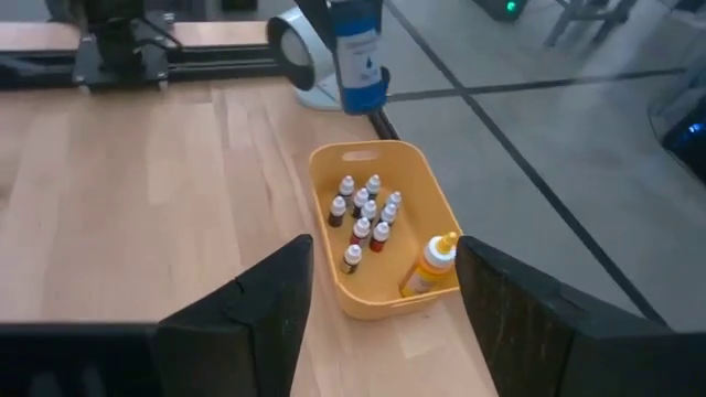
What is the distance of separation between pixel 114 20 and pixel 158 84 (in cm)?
10.3

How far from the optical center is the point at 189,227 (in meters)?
0.422

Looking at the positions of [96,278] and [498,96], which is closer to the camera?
[96,278]

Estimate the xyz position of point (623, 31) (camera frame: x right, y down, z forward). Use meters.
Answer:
(2.455, -1.479, 3.206)

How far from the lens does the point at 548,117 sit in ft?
7.194

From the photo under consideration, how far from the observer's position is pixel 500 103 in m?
2.200

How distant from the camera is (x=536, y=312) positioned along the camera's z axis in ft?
0.216

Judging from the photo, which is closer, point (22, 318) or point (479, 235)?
point (22, 318)

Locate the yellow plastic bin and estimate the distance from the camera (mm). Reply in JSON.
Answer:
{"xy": [425, 199], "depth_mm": 438}

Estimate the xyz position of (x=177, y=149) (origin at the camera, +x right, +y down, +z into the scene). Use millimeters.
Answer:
(-243, -63, 492)

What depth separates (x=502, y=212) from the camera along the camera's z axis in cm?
163.2

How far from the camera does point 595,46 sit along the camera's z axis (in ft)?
9.639

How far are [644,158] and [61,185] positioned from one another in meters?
2.655

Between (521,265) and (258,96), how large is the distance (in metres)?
0.573

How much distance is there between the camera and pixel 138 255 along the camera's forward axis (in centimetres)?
39.1

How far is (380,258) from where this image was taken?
43.3 cm

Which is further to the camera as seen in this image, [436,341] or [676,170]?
[676,170]

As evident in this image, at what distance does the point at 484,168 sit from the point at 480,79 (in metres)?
0.832
